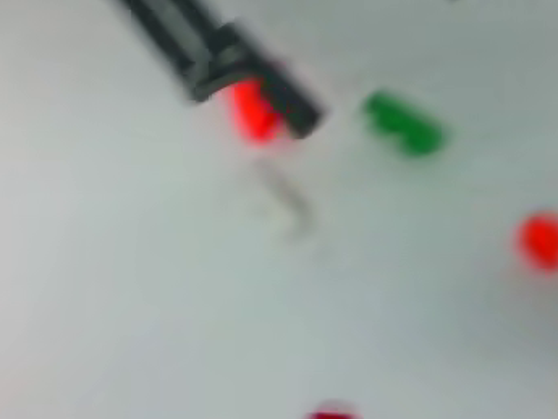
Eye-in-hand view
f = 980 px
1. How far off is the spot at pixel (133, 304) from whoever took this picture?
383 millimetres.
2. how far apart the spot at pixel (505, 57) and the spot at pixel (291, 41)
92 millimetres.
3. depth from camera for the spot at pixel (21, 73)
439 millimetres.
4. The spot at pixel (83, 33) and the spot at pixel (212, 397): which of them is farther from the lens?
The spot at pixel (83, 33).
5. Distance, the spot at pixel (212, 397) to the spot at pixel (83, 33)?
180 millimetres.
